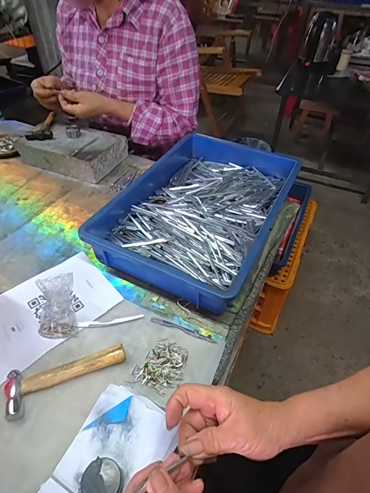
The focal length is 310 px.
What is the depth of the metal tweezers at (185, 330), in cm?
48.6
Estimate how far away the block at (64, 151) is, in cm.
80.4
